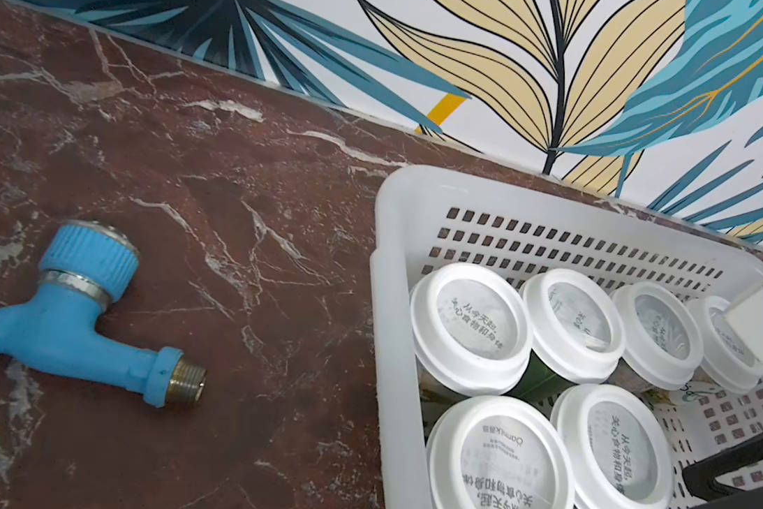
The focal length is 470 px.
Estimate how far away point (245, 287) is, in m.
0.297
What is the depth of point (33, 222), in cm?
26.2
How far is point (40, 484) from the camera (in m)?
0.206
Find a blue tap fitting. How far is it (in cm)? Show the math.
Position in the image: (42, 329)
Edges: (62, 375), (85, 220)
Span in the image = sqrt((85 - 62)^2 + (375 - 220)^2) = 157 px
Actual span ≈ 7.1 cm
Distance = focal length * actual span / span in the image = 470 * 7.1 / 157 = 21.3 cm
